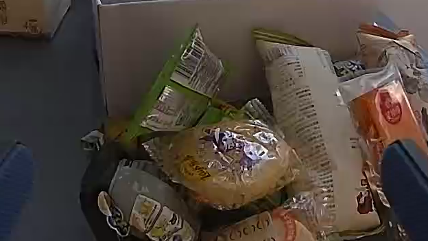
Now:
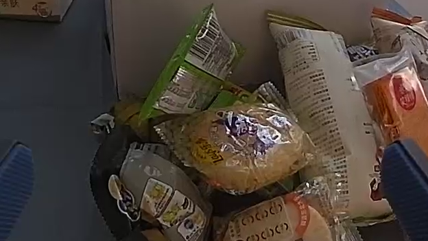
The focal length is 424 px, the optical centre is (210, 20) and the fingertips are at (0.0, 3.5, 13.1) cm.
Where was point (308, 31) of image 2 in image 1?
[295, 48]
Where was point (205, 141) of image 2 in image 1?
[192, 157]
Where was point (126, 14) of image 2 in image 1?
[114, 33]
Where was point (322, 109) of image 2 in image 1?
[308, 125]
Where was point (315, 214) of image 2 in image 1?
[302, 228]
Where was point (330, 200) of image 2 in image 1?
[317, 214]
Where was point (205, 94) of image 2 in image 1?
[192, 111]
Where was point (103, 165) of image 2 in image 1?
[93, 181]
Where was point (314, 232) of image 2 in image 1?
out of view
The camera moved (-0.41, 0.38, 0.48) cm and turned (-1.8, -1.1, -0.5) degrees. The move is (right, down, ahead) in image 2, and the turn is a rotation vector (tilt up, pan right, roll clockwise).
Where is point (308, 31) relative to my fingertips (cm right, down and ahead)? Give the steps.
Match in image 1: (295, 48)
Lens distortion: small
Without the rotation = (295, 48) rotated by (1.8, 1.1, 0.5) degrees = (303, 36)
Parallax in x = 303 - 308 = -5 px, too small to triangulate
Depth ~ 35.0 cm
Right of the camera ~ 8.3 cm
Down from the camera ~ 1.0 cm
Offset = (right, down, depth) - fingertips = (8.3, 1.0, 35.0) - (0.0, 3.5, 13.1) = (8.3, -2.5, 21.9) cm
Would the fingertips close on that exact spot? no
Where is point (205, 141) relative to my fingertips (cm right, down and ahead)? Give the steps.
Match in image 1: (192, 157)
Lens distortion: small
Without the rotation = (192, 157) rotated by (1.8, 1.1, 0.5) degrees = (199, 142)
Parallax in x = 199 - 205 = -6 px, too small to triangulate
Depth ~ 27.7 cm
Right of the camera ~ -0.3 cm
Down from the camera ~ 8.1 cm
Offset = (right, down, depth) - fingertips = (-0.3, 8.1, 27.7) - (0.0, 3.5, 13.1) = (-0.3, 4.6, 14.6) cm
Would the fingertips close on that exact spot? no
